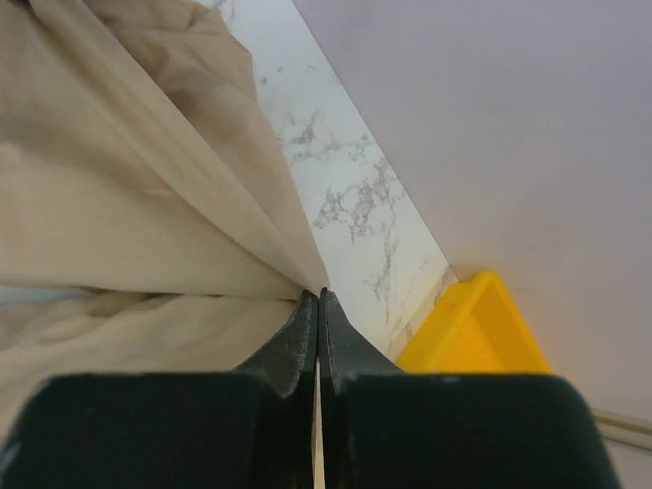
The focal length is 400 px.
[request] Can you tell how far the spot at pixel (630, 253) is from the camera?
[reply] approx. 361 mm
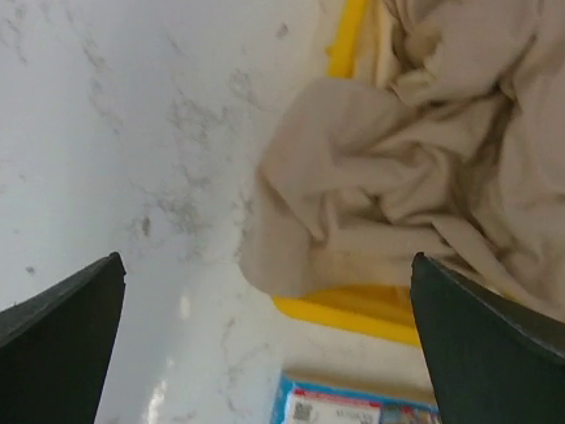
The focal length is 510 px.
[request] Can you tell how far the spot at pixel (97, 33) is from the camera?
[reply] approx. 347 mm
